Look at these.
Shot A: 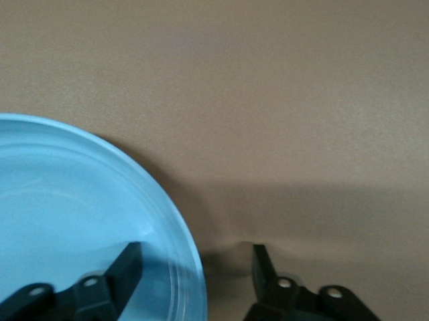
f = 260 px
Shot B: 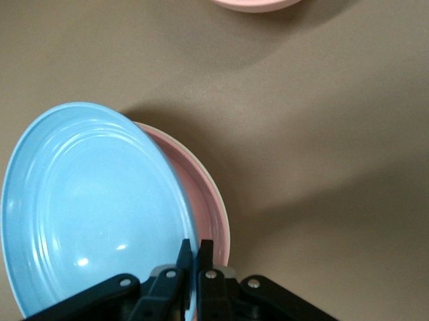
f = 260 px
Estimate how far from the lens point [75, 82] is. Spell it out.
Twenty-five centimetres
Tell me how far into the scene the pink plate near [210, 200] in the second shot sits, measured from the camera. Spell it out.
Twenty-one centimetres
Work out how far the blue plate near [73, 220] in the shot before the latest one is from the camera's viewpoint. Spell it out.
Fifteen centimetres
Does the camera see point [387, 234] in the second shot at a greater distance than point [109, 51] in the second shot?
No
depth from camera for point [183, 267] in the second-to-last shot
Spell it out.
Fourteen centimetres
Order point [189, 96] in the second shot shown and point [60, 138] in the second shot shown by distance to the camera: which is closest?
Point [60, 138] in the second shot shown
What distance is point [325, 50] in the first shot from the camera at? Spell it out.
Fifteen centimetres
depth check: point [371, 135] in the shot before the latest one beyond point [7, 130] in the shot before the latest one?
Yes
